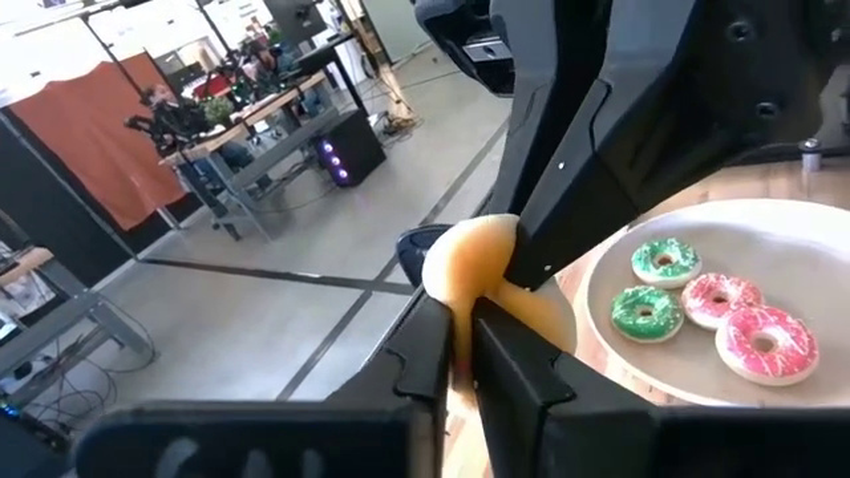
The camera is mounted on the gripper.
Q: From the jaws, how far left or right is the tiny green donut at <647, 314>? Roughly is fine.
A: right 15 cm
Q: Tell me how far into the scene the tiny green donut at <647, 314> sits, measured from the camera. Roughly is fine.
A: about 32 cm
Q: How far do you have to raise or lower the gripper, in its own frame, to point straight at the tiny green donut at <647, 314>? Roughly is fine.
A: down 10 cm
